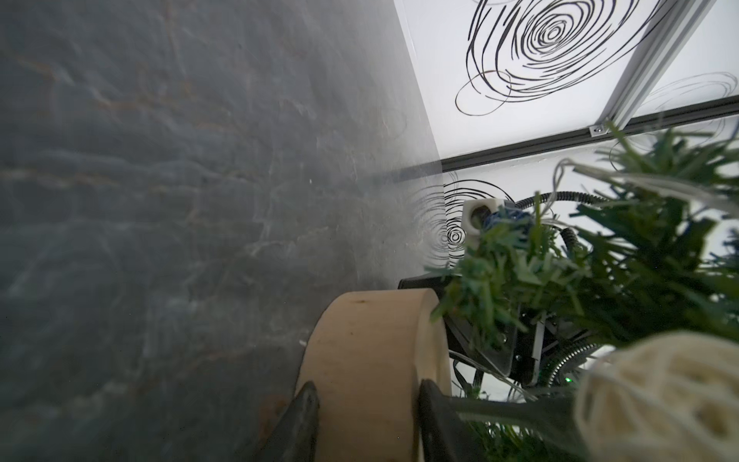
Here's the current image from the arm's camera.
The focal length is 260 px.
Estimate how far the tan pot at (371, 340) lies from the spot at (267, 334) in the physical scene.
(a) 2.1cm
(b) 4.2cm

b

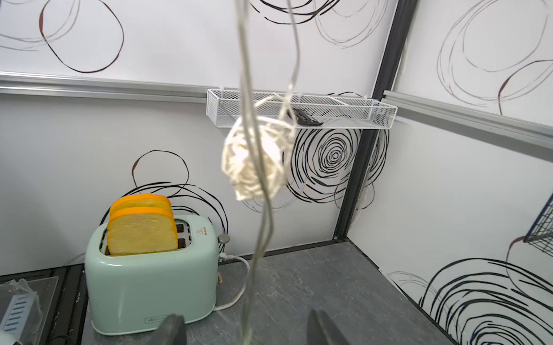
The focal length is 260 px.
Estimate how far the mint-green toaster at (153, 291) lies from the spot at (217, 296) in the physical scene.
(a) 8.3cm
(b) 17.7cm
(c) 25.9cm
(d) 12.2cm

b

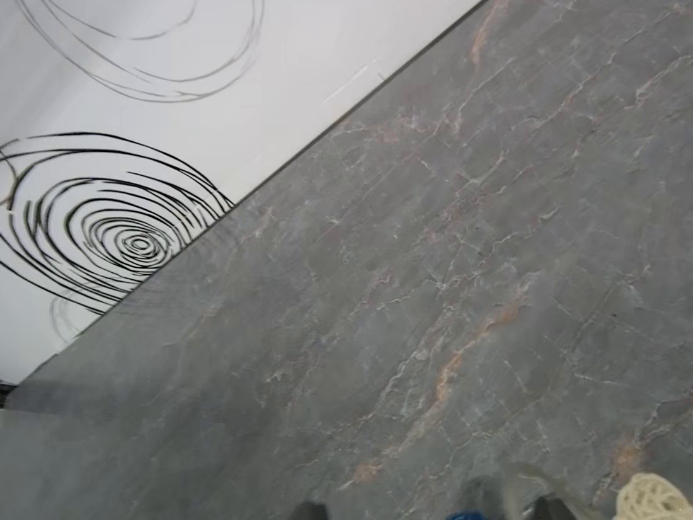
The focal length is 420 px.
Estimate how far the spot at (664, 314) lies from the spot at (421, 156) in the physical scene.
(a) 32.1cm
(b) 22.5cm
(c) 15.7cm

b

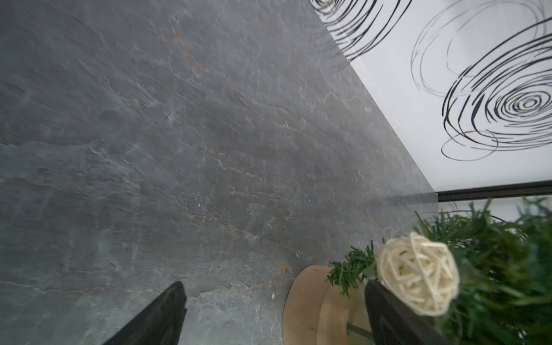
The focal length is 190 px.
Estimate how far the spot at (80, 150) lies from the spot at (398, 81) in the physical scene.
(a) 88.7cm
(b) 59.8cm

b

